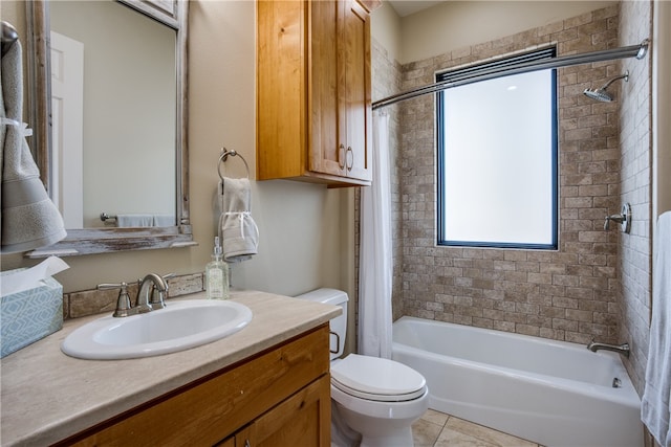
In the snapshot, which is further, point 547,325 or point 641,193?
point 547,325

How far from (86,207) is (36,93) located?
337 millimetres

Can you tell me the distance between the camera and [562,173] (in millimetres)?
2223

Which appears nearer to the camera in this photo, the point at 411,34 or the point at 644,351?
the point at 644,351

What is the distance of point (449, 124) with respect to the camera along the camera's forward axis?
108 inches

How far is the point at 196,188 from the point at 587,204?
7.92 ft

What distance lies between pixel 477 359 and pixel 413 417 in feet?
4.31

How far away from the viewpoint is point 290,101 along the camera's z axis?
1.43 m

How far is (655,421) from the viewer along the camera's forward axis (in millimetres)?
1139

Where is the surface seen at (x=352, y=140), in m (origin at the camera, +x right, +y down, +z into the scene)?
(0.09, -0.44, 1.70)

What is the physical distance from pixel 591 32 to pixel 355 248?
214cm

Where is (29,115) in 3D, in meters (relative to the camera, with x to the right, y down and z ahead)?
(-0.85, -0.30, 0.89)

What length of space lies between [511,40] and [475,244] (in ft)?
5.17

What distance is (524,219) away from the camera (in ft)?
8.00

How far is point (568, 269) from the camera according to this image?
221 centimetres

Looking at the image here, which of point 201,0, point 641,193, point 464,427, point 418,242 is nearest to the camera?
point 201,0

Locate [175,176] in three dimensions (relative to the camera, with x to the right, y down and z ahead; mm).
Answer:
(-619, -183, 1231)

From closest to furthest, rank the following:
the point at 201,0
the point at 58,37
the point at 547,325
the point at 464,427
the point at 58,37, the point at 201,0, the point at 464,427, the point at 547,325

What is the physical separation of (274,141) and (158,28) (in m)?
0.59

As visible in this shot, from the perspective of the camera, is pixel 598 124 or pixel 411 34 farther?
pixel 411 34

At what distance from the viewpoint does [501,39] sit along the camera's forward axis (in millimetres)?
2426

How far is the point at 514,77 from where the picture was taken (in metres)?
2.47

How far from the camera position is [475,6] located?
250cm
